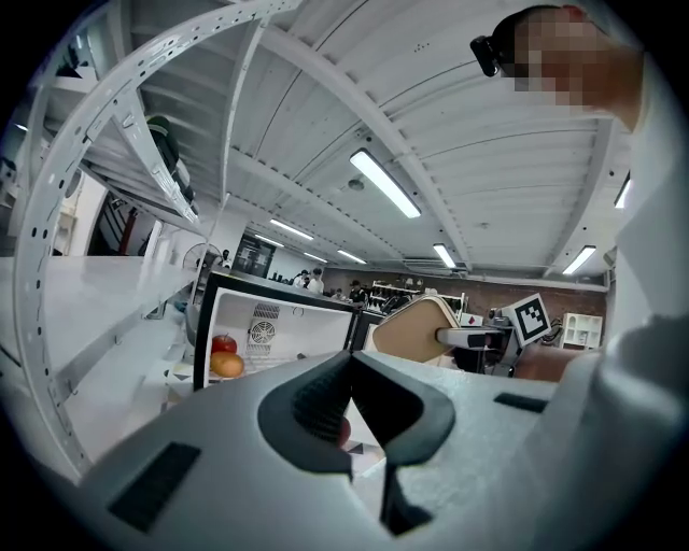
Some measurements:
Q1. Find which of the spot at pixel (348,165) and the red apple at pixel (222,344) lies farther from the camera.
A1. the spot at pixel (348,165)

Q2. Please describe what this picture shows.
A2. A fisheye view from a gripper shows its dark jaws in front of an open box-like compartment holding fruit, inside a large room with metal shelving and ceiling lights.

Q3. Give me the range from the camera to the spot at pixel (426,229). Report lengths in cm.
A3. 298 centimetres

Q4. What distance is the spot at pixel (346,241) from the camera at, in cm?
A4. 486 centimetres

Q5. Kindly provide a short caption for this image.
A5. Gripper's fisheye view of a busy workspace

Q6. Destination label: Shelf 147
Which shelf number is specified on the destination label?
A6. The destination label specifies shelf 147.

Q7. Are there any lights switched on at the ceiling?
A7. Yes, several ceiling lights are switched on.

